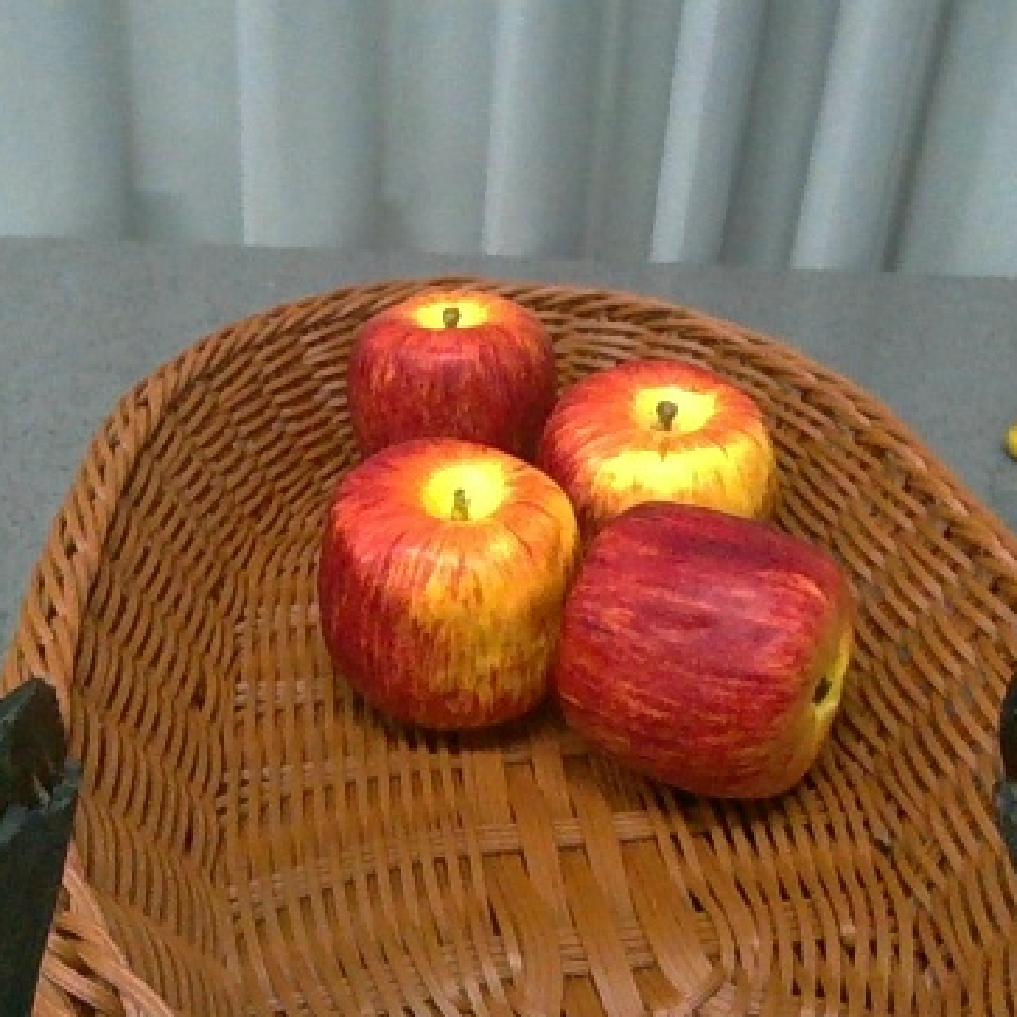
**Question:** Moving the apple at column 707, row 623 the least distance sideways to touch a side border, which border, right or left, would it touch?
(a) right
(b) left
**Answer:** a

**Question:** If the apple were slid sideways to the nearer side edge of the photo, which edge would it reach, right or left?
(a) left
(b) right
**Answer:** b

